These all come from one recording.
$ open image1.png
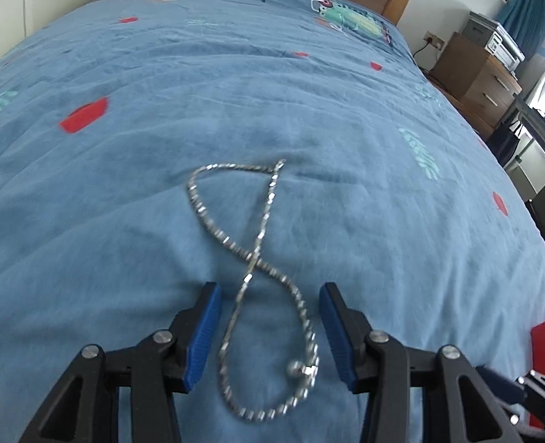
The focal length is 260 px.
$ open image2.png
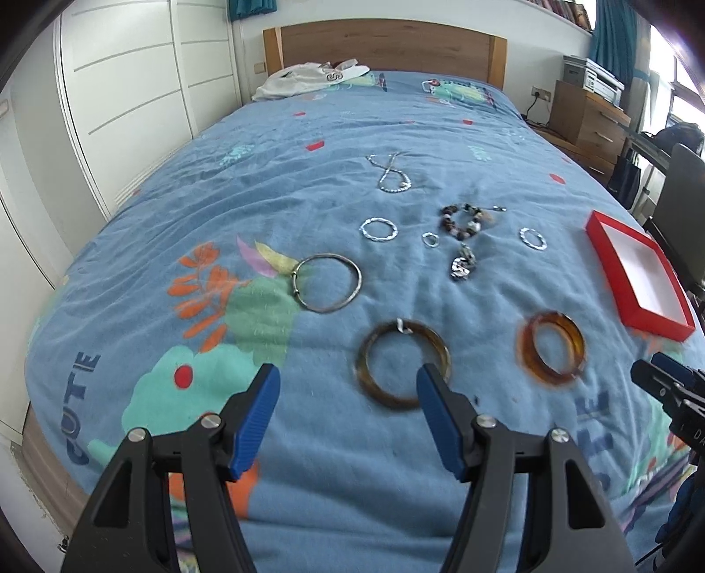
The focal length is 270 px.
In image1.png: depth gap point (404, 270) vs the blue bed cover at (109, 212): 1.3 inches
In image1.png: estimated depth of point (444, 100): 22.3 inches
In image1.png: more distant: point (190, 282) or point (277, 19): point (277, 19)
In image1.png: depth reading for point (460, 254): 6.9 inches
